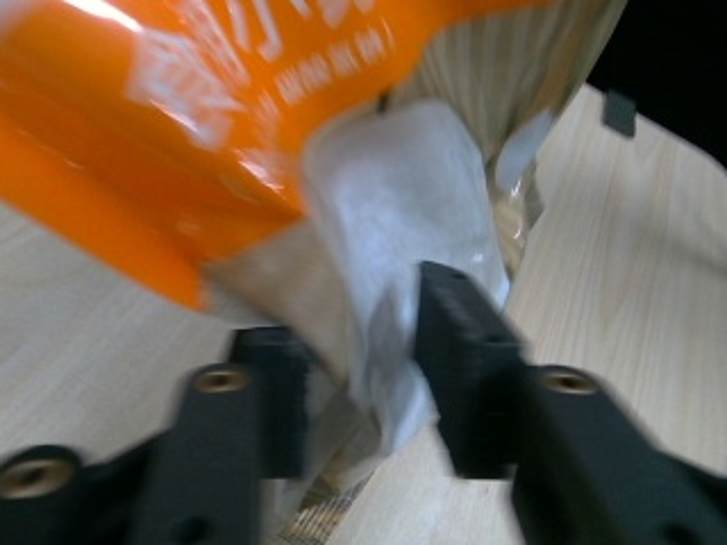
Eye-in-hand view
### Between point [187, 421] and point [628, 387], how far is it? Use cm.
About 18.7 cm apart.

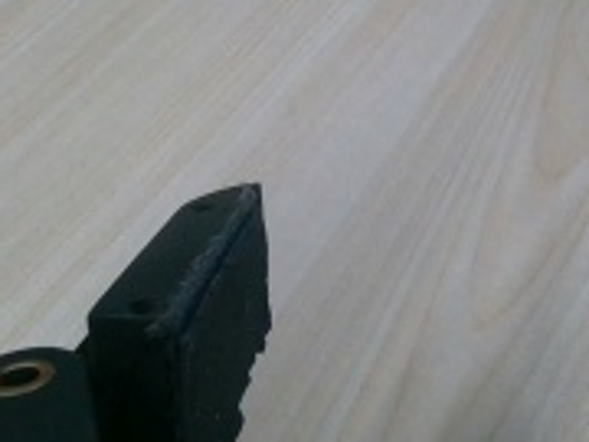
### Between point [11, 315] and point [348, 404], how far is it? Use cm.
About 7.3 cm apart.

